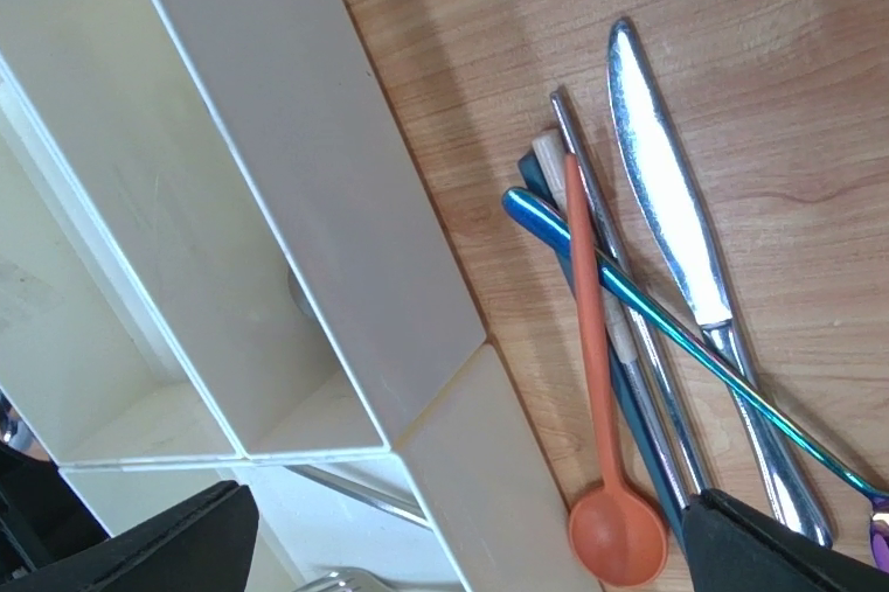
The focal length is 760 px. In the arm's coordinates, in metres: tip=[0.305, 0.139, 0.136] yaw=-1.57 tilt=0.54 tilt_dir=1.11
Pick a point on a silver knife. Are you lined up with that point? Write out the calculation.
Silver knife: pixel (661, 181)
Spot straight below the gripper: (653, 250)
Offset right in the picture ≈ 0.000 m
Offset up in the picture ≈ 0.023 m
Picture right, in the arm's axes = (cos(yaw), sin(yaw)) = (cos(-1.57), sin(-1.57)) = (0.001, -1.000)
Picture up, in the arm's axes = (-sin(yaw), cos(yaw)) = (1.000, 0.001)
Move = offset right × picture right + offset up × picture up = 0.000 × (0.001, -1.000) + 0.023 × (1.000, 0.001) = (0.023, 0.000) m
Target = tip + move = (0.305, 0.139) + (0.023, 0.000) = (0.328, 0.139) m
Distance to move = √(0.023² + 0.000²) = 0.023 m
Lined up (within 0.02 m)? 0.023 ≥ 0.02, so no
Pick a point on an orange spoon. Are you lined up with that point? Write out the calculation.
Orange spoon: pixel (615, 528)
Spot straight below the gripper: (653, 250)
Offset right in the picture ≈ 0.002 m
Offset up in the picture ≈ -0.117 m
Picture right, in the arm's axes = (cos(yaw), sin(yaw)) = (cos(-1.57), sin(-1.57)) = (0.001, -1.000)
Picture up, in the arm's axes = (-sin(yaw), cos(yaw)) = (1.000, 0.001)
Move = offset right × picture right + offset up × picture up = 0.002 × (0.001, -1.000) + (-0.117) × (1.000, 0.001) = (-0.117, -0.002) m
Target = tip + move = (0.305, 0.139) + (-0.117, -0.002) = (0.188, 0.137) m
Distance to move = √((-0.117)² + (-0.002)²) = 0.117 m
Lined up (within 0.02 m)? 0.117 ≥ 0.02, so no
